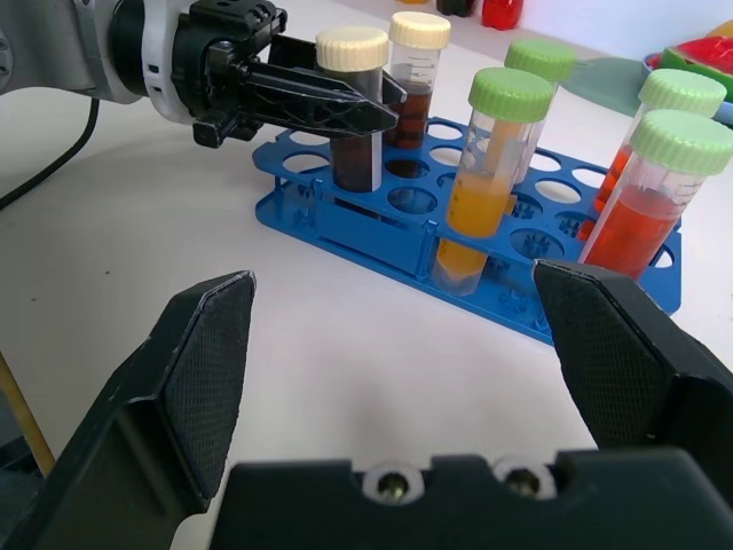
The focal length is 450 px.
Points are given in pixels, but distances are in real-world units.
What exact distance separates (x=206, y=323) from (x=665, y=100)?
0.755 ft

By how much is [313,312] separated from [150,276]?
9.2 centimetres

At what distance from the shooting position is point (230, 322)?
8.6 centimetres

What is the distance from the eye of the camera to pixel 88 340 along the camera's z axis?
213 millimetres

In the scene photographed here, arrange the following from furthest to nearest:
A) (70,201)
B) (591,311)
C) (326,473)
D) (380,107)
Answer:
(70,201) → (380,107) → (591,311) → (326,473)

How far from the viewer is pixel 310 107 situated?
207 mm

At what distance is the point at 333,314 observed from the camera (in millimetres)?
241

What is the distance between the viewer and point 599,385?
0.08 meters

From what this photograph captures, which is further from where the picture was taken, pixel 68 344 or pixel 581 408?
pixel 68 344

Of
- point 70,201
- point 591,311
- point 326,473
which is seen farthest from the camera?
point 70,201

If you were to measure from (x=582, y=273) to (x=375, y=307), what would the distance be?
169mm

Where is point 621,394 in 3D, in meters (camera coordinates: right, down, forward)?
(0.040, 0.019, 0.071)

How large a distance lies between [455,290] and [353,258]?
0.06 m

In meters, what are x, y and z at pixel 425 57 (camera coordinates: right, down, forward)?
(0.035, -0.123, 0.259)

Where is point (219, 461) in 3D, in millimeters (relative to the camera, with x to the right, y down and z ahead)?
(-25, 32, 77)

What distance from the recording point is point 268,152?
10.84 inches

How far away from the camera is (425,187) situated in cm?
26.3

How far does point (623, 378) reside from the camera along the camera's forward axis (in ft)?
0.23

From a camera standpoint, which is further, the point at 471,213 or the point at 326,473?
the point at 471,213

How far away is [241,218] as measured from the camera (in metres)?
0.29

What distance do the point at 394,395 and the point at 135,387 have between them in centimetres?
15.8

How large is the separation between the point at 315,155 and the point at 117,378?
0.24 metres
